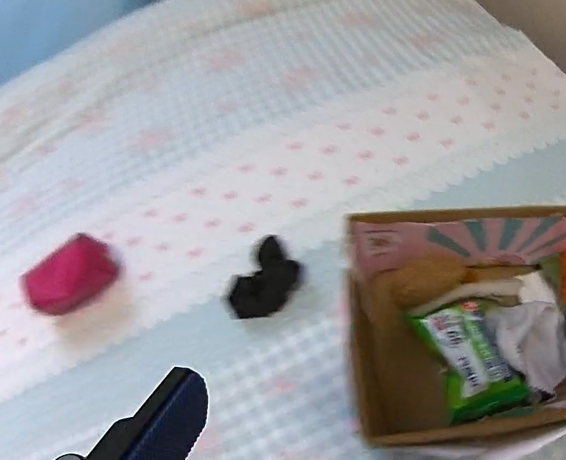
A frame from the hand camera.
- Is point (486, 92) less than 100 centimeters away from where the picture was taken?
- Yes.
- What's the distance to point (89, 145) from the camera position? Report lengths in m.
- Somewhere near 0.563 meters.
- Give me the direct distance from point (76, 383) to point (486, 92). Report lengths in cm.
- 59.7 centimeters
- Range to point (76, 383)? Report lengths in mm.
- 422 millimeters from the camera.
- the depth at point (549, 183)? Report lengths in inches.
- About 16.8 inches.
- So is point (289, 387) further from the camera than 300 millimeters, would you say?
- Yes.
